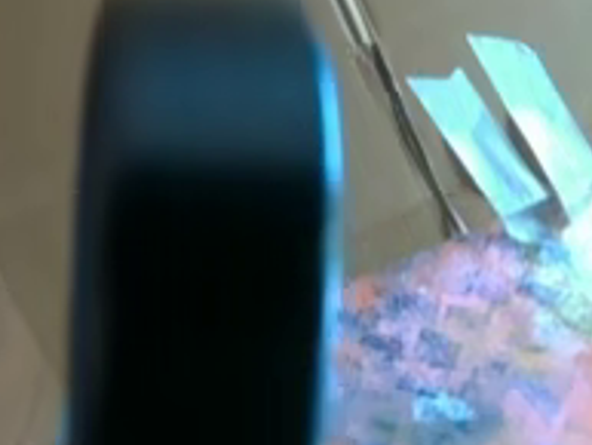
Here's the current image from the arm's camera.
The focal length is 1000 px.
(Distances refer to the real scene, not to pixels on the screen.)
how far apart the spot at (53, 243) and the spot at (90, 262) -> 100.2 cm
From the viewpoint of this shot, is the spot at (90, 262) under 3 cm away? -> No
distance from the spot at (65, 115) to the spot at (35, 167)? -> 6.5 cm
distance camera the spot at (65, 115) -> 98.0 cm
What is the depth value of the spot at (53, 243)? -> 102.4 cm
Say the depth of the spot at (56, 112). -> 97.8 cm
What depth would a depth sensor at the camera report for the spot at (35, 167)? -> 99.5 cm
